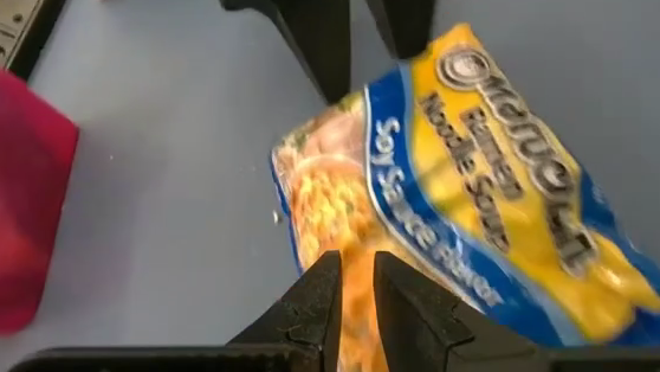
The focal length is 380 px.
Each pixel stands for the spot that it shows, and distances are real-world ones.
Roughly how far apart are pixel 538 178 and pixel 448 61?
0.200ft

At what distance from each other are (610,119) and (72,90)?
1.320 ft

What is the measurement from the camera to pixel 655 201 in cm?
13.3

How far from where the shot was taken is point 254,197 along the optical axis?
20.8cm

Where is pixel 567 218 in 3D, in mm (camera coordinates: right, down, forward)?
(72, 10, 117)

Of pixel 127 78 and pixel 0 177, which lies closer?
pixel 0 177

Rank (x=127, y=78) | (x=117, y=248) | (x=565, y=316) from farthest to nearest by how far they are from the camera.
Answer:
(x=127, y=78) → (x=117, y=248) → (x=565, y=316)

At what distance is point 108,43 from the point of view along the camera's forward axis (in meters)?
0.35

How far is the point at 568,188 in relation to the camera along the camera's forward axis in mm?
120

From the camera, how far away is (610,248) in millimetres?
113

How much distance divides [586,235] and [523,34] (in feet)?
0.35

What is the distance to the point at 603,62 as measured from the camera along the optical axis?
16.0 cm

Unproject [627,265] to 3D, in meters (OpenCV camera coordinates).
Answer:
(0.086, 0.023, 0.111)

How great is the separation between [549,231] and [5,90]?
33.9 cm

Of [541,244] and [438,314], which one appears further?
[541,244]

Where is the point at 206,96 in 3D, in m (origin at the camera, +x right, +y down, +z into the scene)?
(-0.084, -0.060, 0.261)

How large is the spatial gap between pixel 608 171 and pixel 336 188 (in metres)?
0.10

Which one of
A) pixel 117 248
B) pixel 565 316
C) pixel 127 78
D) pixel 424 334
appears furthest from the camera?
pixel 127 78

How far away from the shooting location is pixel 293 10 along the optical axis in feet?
0.59

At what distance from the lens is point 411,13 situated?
0.11 m

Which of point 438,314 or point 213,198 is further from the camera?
point 213,198

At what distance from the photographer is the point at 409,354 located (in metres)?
0.07
